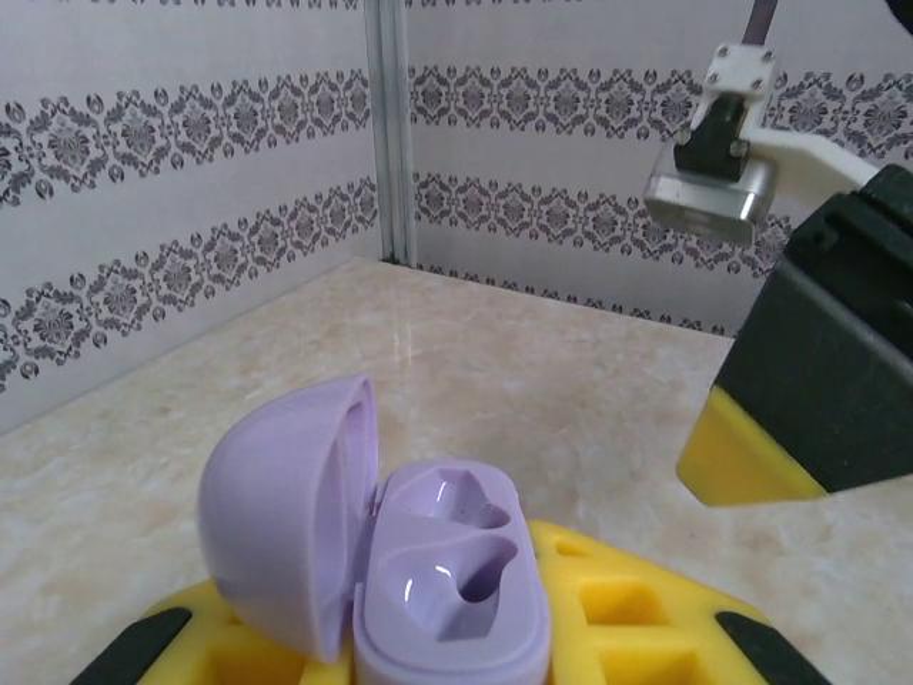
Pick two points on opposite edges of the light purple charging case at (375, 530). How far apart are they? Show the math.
Real size: about 3.9 cm
Edge pixels: (200, 530), (527, 530)
Size in the image = 527 - 200 = 327 px
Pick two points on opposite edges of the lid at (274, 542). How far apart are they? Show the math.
Real size: about 2.8 cm
Edge pixels: (255, 628), (310, 387)
Size in the image = sqrt((310 - 255)^2 + (628 - 387)^2) = 247 px
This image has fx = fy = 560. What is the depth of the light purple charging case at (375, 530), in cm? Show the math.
Distance = focal length * real size / size in the image = 560 * 3.9 / 327 = 6.7 cm
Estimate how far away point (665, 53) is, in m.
0.56
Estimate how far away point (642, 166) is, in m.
0.62
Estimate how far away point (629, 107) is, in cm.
59.7
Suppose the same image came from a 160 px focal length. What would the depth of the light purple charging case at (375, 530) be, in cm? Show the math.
Distance = focal length * real size / size in the image = 160 * 3.9 / 327 = 1.9 cm
